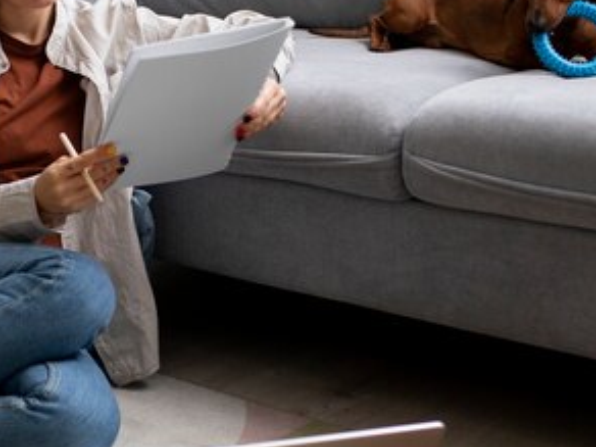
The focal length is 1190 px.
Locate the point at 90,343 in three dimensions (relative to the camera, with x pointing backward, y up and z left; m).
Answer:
(-1.62, -0.17, 0.28)

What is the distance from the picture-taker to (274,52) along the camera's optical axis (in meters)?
1.45

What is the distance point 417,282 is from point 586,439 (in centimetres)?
30

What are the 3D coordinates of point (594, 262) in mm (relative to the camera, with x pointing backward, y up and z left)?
(-1519, -48, -368)

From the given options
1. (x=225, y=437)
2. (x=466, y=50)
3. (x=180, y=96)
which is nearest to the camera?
(x=180, y=96)

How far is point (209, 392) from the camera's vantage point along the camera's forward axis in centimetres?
174

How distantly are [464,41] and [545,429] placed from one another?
71 centimetres

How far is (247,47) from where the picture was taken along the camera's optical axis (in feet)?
4.49

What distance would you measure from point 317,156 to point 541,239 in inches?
13.1

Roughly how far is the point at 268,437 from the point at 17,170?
1.61 feet

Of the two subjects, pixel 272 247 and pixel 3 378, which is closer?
pixel 3 378

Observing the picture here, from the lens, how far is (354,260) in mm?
1715

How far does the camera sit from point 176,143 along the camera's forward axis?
143 cm

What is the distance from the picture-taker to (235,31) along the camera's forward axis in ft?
4.40

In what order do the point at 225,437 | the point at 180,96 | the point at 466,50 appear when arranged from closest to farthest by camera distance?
the point at 180,96 → the point at 225,437 → the point at 466,50

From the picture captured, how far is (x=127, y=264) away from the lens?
1.68 metres

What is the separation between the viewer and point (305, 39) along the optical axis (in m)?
2.20

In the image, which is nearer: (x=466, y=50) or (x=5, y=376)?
(x=5, y=376)

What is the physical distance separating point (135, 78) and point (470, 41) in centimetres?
91

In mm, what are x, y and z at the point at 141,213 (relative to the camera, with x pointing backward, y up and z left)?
(-1817, 16, 240)

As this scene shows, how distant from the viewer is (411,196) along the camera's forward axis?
1.65 meters

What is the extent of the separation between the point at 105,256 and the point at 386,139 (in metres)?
0.43
